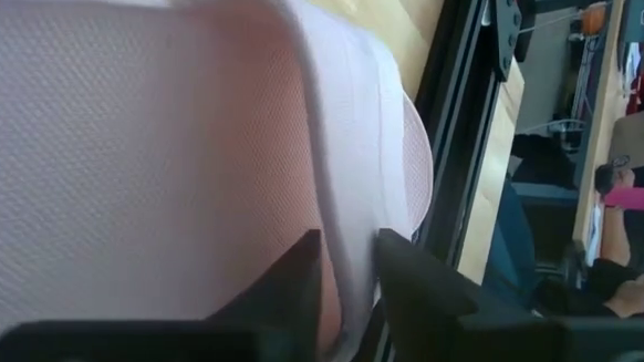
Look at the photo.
Where in the image do you see a pink slide, and how far from the camera (in inches)? Format: JSON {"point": [349, 233], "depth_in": 3.6}
